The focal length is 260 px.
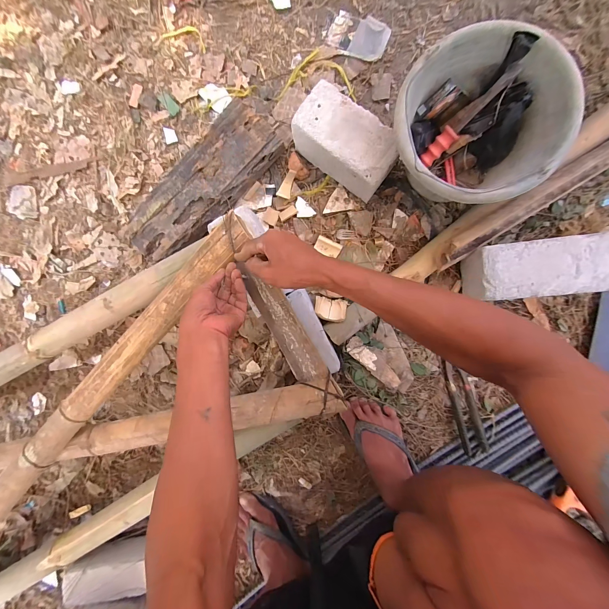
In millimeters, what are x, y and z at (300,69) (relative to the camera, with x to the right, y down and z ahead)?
(-8, -509, 572)

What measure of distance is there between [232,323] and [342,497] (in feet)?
1.618

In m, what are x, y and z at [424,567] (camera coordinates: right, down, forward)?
(0.101, 0.222, 0.222)

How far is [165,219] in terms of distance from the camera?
55.8 centimetres

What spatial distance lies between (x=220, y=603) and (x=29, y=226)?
2.749ft

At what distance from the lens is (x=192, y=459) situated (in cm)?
28.7

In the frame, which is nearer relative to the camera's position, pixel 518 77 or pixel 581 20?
pixel 518 77

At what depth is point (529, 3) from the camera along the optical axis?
516 mm

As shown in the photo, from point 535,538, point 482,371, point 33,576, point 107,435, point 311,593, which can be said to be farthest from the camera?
point 33,576

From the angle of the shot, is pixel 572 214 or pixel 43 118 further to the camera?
pixel 43 118

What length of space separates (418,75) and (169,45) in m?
0.573

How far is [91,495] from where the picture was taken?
64.6cm

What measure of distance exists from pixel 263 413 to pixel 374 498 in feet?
1.148

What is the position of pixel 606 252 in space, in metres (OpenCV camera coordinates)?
(0.514, -0.089, 0.450)

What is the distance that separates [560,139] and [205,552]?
69.7 centimetres

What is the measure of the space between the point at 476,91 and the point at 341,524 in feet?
2.994

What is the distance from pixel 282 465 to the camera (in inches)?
23.80

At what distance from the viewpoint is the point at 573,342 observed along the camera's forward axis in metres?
0.543

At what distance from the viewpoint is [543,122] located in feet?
1.384

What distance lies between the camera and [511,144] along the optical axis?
0.485m

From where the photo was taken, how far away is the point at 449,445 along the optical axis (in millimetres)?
570

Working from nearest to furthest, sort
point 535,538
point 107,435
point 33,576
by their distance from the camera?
1. point 535,538
2. point 107,435
3. point 33,576

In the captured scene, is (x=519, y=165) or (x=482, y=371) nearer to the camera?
(x=482, y=371)
